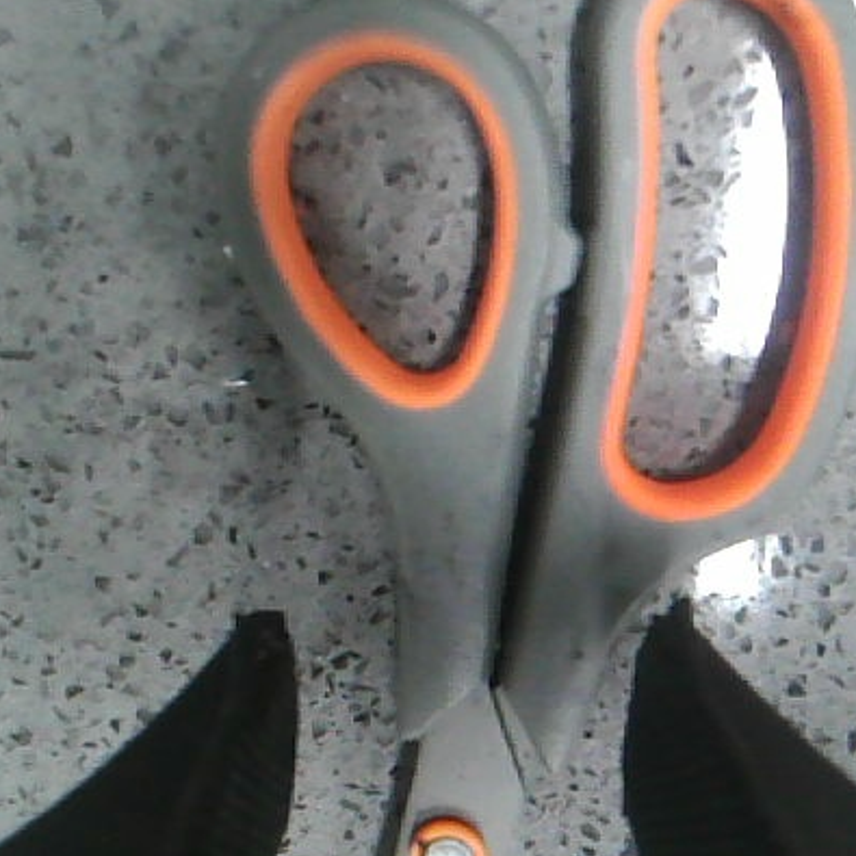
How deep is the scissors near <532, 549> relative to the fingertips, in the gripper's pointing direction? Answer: About 2.1 centimeters
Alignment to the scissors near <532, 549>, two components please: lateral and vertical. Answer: 0.9 centimeters right, 0.6 centimeters up
